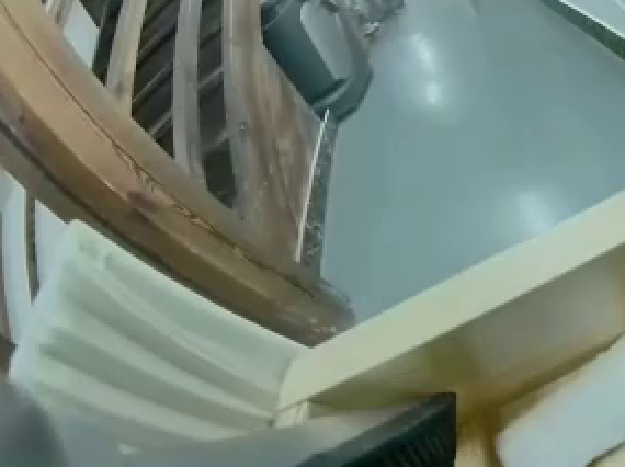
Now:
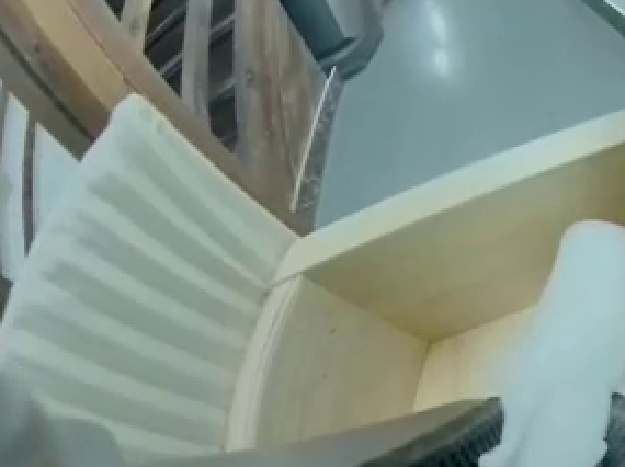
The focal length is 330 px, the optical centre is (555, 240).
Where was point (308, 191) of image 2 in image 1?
[311, 238]
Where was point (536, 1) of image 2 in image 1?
[520, 24]
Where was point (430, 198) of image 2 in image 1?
[453, 301]
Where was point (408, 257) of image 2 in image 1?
[434, 361]
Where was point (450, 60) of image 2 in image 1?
[442, 91]
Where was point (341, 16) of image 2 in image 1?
[329, 59]
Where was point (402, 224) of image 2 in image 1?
[424, 335]
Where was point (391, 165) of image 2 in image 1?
[394, 204]
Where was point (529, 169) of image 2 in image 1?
[565, 258]
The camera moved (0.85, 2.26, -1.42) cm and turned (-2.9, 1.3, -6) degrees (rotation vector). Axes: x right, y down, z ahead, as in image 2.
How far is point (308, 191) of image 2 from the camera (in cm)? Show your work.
In image 1: (311, 238)
Lens distortion: too large to triangulate
Depth ≈ 95.3 cm
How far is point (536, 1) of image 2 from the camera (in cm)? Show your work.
In image 1: (520, 24)
Lens distortion: too large to triangulate
Depth ≈ 158.1 cm
